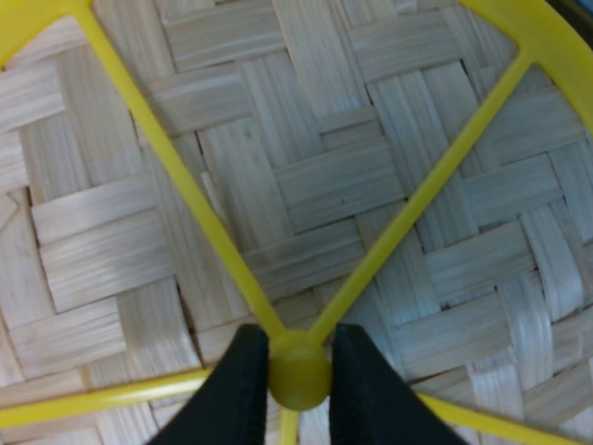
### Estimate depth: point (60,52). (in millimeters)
126 millimeters

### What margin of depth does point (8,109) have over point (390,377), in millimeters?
30 millimeters

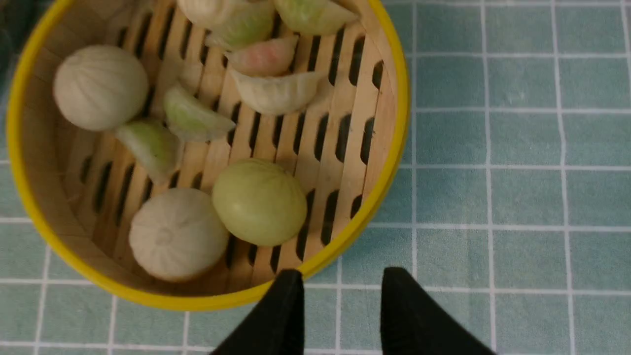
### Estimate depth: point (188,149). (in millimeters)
276 millimeters

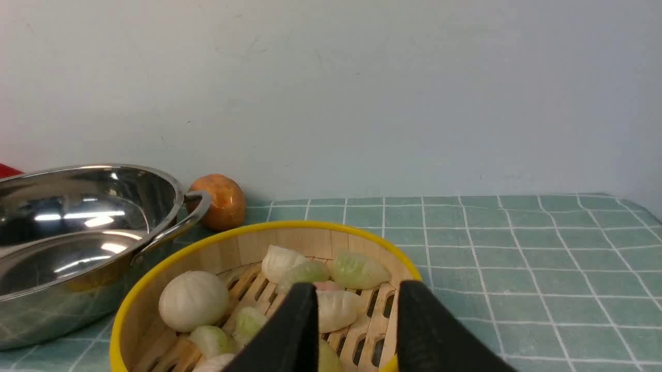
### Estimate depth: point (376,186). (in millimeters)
602 millimeters

